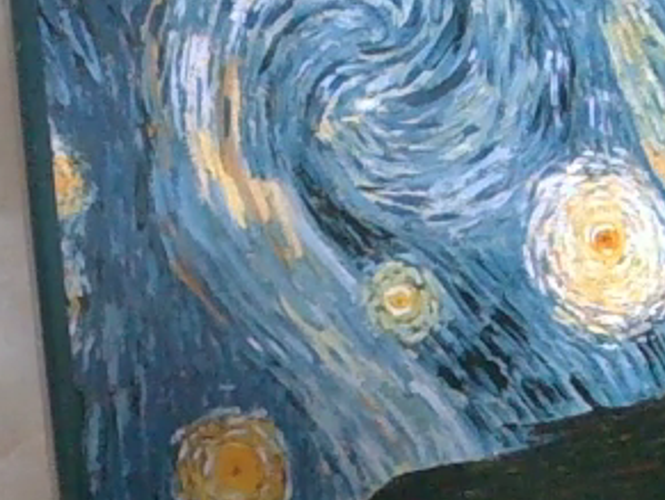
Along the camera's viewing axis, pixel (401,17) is 0.112 meters out.
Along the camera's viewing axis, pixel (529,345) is 0.105 meters out.
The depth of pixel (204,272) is 0.096 meters.
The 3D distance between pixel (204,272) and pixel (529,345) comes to 0.038 meters.
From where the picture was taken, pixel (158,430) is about 0.090 meters away.
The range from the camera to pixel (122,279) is 0.093 meters.
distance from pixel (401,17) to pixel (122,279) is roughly 0.047 meters
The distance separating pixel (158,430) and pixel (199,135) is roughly 0.033 meters.
